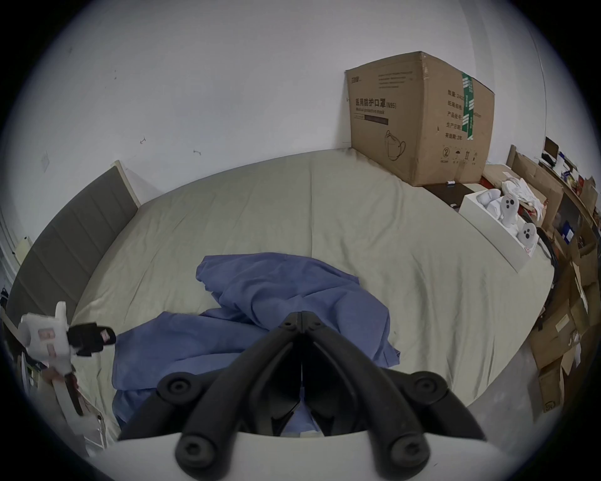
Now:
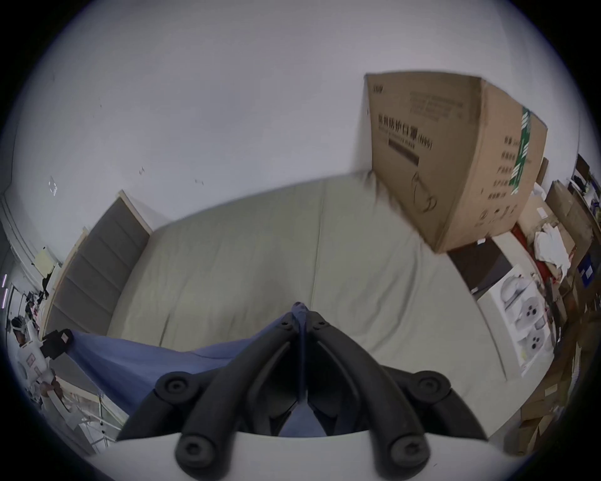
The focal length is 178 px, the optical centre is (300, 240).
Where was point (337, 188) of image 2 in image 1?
[323, 156]
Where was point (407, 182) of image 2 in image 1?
[381, 142]
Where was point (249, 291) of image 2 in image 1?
[248, 215]
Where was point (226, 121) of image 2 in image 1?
[231, 98]
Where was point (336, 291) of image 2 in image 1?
[332, 205]
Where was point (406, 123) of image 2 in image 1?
[377, 98]
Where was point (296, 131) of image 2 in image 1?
[288, 111]
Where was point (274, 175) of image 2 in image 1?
[266, 148]
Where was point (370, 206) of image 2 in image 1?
[352, 164]
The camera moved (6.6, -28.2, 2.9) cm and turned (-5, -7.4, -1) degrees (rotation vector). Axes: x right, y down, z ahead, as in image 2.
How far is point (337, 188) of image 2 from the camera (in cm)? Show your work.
Same point in image 1: (323, 156)
Lens distortion: too large to triangulate
Depth by eye: about 78.6 cm
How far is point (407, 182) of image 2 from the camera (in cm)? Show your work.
Same point in image 1: (381, 142)
Lens distortion: too large to triangulate
Depth by eye: about 55.4 cm
